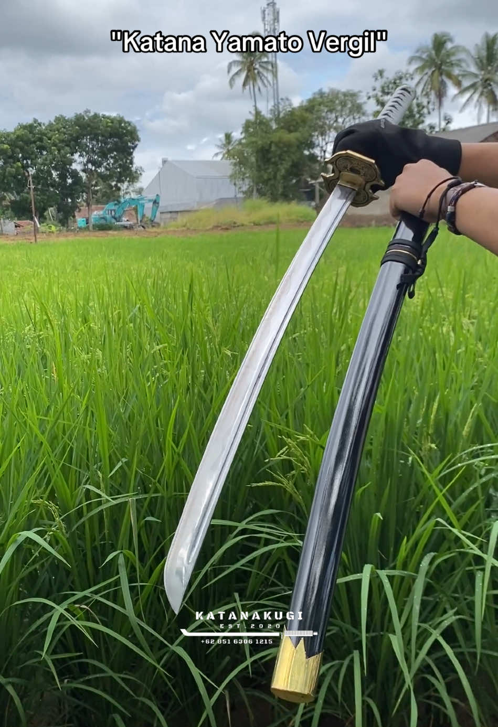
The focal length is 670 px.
the gold fitting on scabbard at (295, 672) breadth (mm) = 50
longest extent of the leather bracelet at (454, 203) (mm) = 60
lens-to-black glove at (398, 148) distance (mm) = 893
